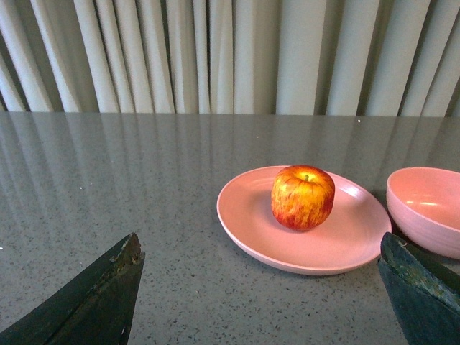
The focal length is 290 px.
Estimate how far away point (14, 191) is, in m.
0.404
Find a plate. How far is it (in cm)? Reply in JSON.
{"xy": [343, 244], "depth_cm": 30.8}
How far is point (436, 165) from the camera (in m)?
0.490
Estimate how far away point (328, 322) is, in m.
0.234
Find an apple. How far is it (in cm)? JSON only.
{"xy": [304, 188], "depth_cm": 29.3}
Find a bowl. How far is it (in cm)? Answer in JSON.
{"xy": [422, 193], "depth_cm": 36.3}
